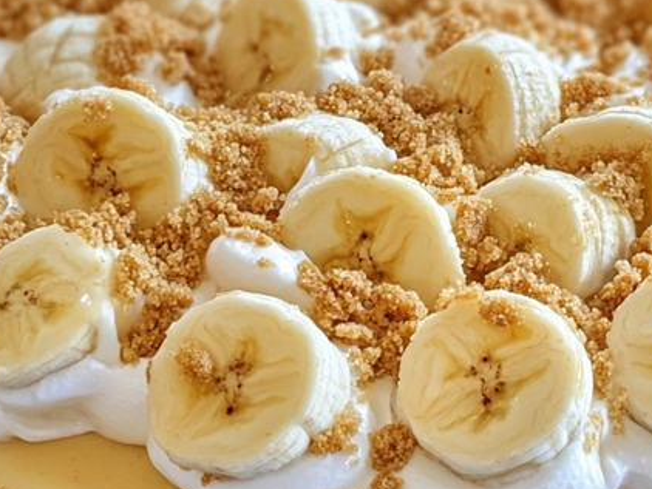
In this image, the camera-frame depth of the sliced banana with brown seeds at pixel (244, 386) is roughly 41.4 cm.
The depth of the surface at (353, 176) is 44.2 cm.
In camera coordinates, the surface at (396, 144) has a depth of 46.7 cm.
